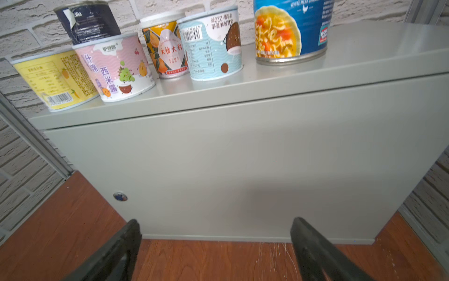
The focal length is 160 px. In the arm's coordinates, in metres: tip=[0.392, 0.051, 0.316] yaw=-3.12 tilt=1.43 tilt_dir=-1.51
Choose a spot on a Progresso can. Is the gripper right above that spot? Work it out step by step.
Progresso can: at (292, 24)
Going straight down, the gripper lands: below the image
Offset right in the image ≈ 0.098 m
Offset up in the image ≈ 0.143 m
Image right, in the arm's axes = (cos(yaw), sin(yaw)) = (cos(-3.12), sin(-3.12)) = (-1.000, -0.022)
Image up, in the arm's axes = (-sin(yaw), cos(yaw)) = (0.022, -1.000)
Move = offset right × image right + offset up × image up = 0.098 × (-1.000, -0.022) + 0.143 × (0.022, -1.000) = (-0.095, -0.145) m
Target = tip + move = (0.392, 0.051) + (-0.095, -0.145) = (0.297, -0.094) m
Length of the move = √((-0.095)² + (-0.145)²) = 0.173 m
Lined up (within 0.02 m)? 0.173 ≥ 0.02, so no
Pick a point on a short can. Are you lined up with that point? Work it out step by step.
Short can: at (209, 29)
Going straight down, the gripper lands: below the image
Offset right in the image ≈ 0.015 m
Offset up in the image ≈ 0.149 m
Image right, in the arm's axes = (cos(yaw), sin(yaw)) = (cos(-3.12), sin(-3.12)) = (-1.000, -0.022)
Image up, in the arm's axes = (-sin(yaw), cos(yaw)) = (0.022, -1.000)
Move = offset right × image right + offset up × image up = 0.015 × (-1.000, -0.022) + 0.149 × (0.022, -1.000) = (-0.012, -0.149) m
Target = tip + move = (0.392, 0.051) + (-0.012, -0.149) = (0.380, -0.098) m
Length of the move = √((-0.012)² + (-0.149)²) = 0.149 m
Lined up (within 0.02 m)? 0.149 ≥ 0.02, so no
